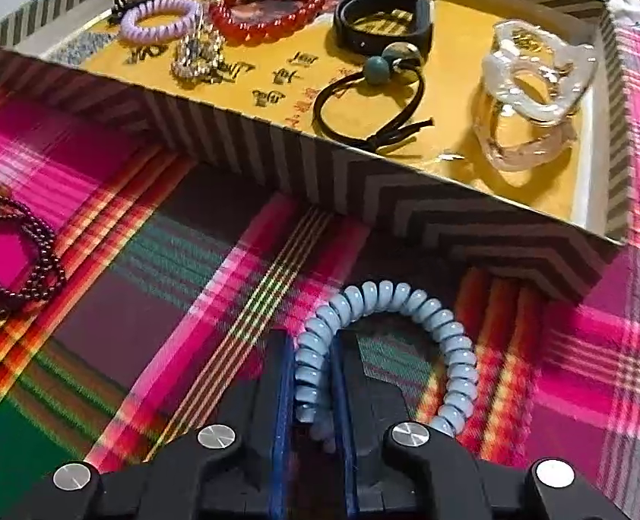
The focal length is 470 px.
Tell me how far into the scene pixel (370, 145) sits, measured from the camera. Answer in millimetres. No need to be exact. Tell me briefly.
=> 178 mm or so.
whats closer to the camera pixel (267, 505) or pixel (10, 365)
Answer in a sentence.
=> Pretty sure it's pixel (267, 505).
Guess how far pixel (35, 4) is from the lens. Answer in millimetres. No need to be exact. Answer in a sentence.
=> I'd say 220 mm.
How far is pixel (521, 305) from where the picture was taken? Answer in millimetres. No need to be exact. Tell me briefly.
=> Maybe 145 mm.
